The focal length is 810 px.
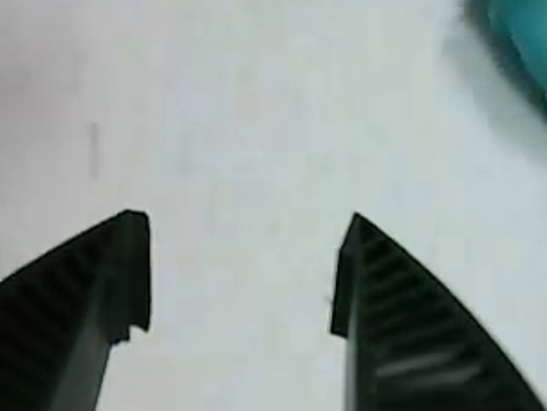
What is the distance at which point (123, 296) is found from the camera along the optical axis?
4.90 inches

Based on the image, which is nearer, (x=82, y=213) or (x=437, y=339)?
(x=437, y=339)

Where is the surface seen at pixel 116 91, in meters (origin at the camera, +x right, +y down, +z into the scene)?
(-0.044, -0.032, 0.224)

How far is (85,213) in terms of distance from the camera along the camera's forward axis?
218 millimetres

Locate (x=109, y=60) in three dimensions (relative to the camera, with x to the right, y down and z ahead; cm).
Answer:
(-4.6, -4.1, 22.4)

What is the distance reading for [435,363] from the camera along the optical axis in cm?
10.1

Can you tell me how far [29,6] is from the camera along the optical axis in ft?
0.717

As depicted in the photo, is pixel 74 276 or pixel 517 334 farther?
pixel 517 334

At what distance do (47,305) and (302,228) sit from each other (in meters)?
0.135

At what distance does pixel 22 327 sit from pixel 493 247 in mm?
181

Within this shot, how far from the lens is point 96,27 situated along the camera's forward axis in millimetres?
224

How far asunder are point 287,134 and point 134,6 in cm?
5.8

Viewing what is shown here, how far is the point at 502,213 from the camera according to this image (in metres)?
0.258

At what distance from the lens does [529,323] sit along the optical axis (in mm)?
257

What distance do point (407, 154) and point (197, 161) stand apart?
0.213 ft

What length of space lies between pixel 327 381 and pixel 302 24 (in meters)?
0.104

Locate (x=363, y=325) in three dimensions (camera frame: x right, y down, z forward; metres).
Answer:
(0.011, 0.015, 0.107)

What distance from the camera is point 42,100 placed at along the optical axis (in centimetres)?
21.7

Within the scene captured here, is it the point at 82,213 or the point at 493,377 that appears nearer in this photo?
the point at 493,377

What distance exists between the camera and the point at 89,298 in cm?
11.1

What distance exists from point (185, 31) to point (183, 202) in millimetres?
50
